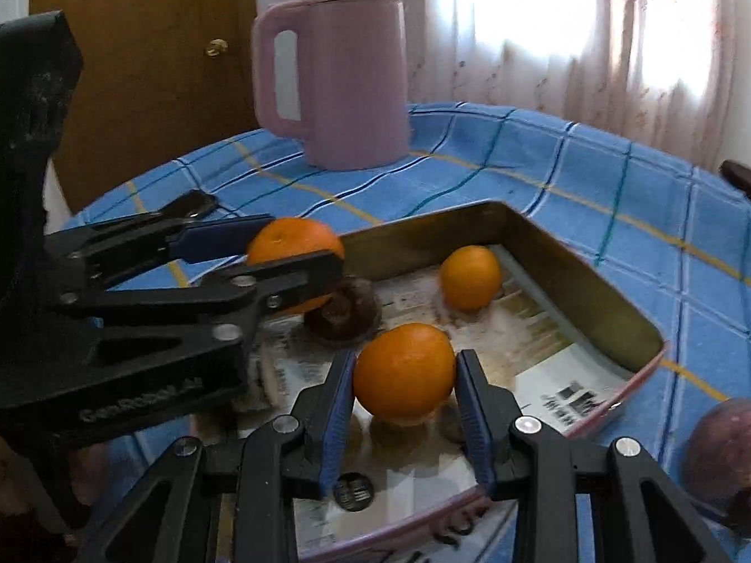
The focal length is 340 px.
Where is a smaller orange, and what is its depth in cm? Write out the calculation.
Location: (471, 270)
Endpoints: (464, 247), (478, 309)
Size in pixels = √((478 − 464)² + (309 − 247)²) = 64 px
Real size ≈ 3.7 cm
Depth = focal length × real size / size in pixels = 340 × 3.7 / 64 = 19.7 cm
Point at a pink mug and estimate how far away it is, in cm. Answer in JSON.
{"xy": [350, 36], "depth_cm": 29.6}
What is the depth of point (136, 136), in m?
0.699
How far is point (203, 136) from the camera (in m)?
0.848
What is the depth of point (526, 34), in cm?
90.3
